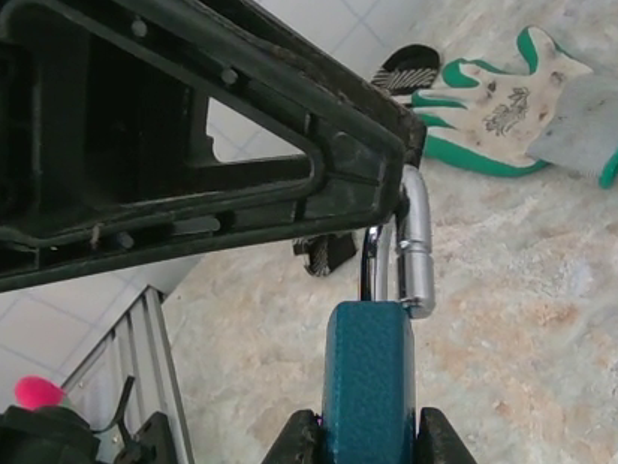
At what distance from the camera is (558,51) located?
417 millimetres

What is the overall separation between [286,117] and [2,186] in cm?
5.1

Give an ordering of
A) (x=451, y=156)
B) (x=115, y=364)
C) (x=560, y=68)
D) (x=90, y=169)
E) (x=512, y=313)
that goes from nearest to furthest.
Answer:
(x=90, y=169) → (x=512, y=313) → (x=560, y=68) → (x=451, y=156) → (x=115, y=364)

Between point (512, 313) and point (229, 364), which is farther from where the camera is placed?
point (229, 364)

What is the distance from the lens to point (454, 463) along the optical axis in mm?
72

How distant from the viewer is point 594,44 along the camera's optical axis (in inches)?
16.33

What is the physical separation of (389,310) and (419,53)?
0.517 meters

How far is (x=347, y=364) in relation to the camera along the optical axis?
0.267 ft

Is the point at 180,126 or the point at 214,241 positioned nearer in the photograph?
the point at 214,241

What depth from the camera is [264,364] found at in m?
0.490

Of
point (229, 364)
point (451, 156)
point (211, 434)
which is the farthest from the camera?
point (229, 364)

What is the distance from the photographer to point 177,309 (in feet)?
2.157

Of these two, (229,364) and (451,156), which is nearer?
(451,156)

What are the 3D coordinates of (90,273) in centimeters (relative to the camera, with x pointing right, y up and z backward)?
(-4.0, -0.8, -11.1)

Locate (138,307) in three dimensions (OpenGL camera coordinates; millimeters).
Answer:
(-206, -92, -730)

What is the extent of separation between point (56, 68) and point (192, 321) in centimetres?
53.4

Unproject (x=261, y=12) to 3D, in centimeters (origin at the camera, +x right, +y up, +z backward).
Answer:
(-1.1, 5.2, -13.9)

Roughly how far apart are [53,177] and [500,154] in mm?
352

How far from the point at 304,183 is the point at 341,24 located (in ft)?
2.044

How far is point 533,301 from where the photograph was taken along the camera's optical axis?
33.6cm

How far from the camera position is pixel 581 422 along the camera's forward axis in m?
0.279

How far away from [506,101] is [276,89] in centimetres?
37.3

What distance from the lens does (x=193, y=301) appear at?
0.640 metres
